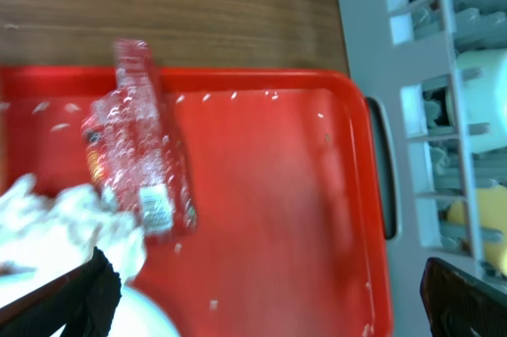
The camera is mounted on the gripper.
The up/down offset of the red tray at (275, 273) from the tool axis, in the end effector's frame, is 13 centimeters down.
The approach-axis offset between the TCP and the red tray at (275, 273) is 13 centimeters.
